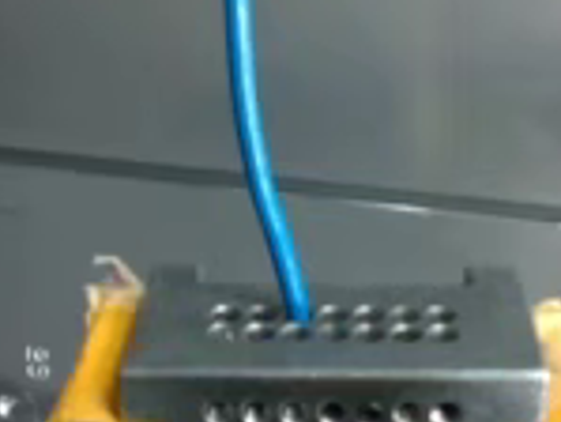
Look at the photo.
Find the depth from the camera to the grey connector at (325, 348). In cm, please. I'd estimate 11.2 cm.
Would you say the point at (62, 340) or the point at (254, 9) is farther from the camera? The point at (62, 340) lies farther out.
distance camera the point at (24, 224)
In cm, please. Roughly 28.6 cm.
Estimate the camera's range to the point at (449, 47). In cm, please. I'd say 23.1 cm.
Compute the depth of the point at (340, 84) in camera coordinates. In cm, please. 24.2 cm or so.
